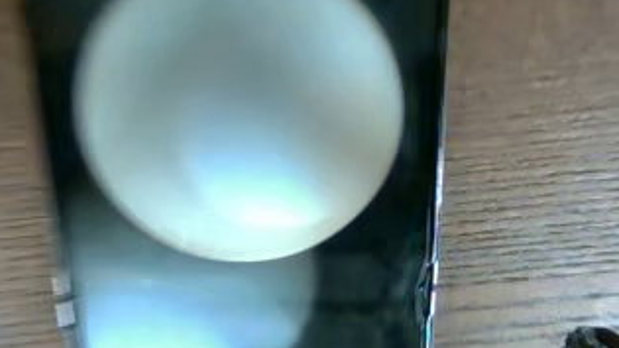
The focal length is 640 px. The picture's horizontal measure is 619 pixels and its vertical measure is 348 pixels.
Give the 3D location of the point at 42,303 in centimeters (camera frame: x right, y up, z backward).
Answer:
(-5.6, -2.7, -13.3)

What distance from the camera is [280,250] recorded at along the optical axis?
12.6 centimetres

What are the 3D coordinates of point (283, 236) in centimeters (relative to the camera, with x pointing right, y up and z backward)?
(-0.5, -1.2, -12.5)

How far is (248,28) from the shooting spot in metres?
0.111

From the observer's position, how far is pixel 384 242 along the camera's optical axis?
0.128 metres

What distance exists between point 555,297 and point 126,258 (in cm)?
8.9

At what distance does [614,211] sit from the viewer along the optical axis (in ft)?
0.436

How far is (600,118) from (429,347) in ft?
0.191

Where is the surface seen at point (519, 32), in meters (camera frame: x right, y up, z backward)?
(0.039, 0.027, -0.120)

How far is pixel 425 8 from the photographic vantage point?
0.370 feet

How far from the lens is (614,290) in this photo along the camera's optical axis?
0.139 metres

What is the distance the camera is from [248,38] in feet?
0.365

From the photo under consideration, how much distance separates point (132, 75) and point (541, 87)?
0.077 meters

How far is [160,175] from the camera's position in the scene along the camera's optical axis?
119 millimetres

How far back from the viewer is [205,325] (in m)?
0.132

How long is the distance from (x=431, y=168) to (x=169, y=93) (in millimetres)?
51

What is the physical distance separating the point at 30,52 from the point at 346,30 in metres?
0.058

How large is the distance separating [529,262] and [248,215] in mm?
60
